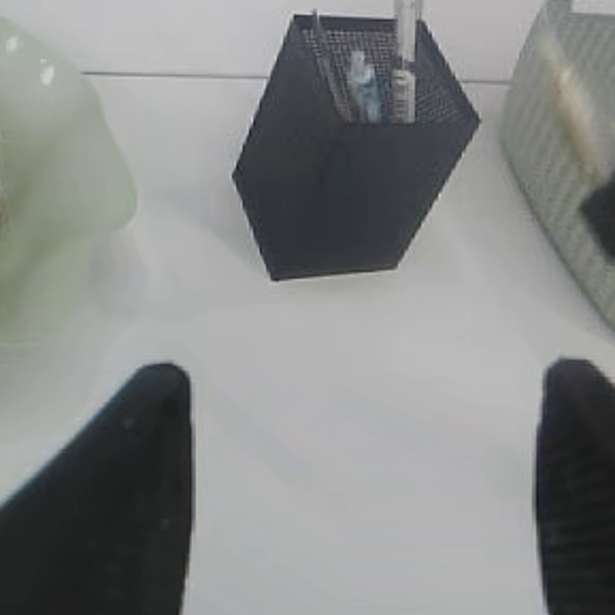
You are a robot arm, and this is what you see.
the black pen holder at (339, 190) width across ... 3.8 inches.
